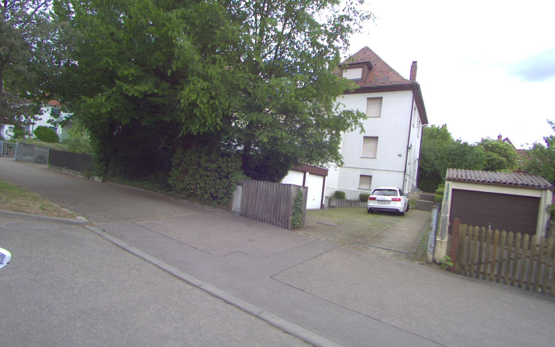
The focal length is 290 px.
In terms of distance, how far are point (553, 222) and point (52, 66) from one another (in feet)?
55.5

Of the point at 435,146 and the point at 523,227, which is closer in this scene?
the point at 523,227

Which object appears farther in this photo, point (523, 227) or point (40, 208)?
point (523, 227)

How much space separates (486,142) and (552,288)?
37.9m

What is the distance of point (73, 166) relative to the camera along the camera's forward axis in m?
15.0

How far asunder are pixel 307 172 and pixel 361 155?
682 centimetres

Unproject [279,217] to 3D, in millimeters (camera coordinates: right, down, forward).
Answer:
(7, 1010, 8154)

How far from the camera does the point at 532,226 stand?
441 inches

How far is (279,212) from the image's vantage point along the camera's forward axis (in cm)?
813

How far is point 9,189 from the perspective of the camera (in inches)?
315

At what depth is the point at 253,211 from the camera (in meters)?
8.64

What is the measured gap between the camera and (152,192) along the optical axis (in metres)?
11.2

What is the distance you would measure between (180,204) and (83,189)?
385 centimetres

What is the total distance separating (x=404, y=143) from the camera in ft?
65.6

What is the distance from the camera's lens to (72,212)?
637 cm

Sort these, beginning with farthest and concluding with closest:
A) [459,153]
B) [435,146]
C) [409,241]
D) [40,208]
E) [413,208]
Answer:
[435,146] > [459,153] > [413,208] > [409,241] > [40,208]

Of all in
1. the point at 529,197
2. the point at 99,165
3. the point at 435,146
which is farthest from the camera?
the point at 435,146

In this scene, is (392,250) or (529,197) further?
(529,197)

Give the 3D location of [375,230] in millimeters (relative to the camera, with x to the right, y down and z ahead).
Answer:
(3348, 1611, 9825)

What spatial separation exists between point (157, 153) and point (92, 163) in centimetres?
307

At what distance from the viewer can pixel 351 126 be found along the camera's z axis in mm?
11224

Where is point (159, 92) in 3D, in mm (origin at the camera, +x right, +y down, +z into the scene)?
(-3582, -2566, 8573)

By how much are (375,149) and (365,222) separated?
442 inches
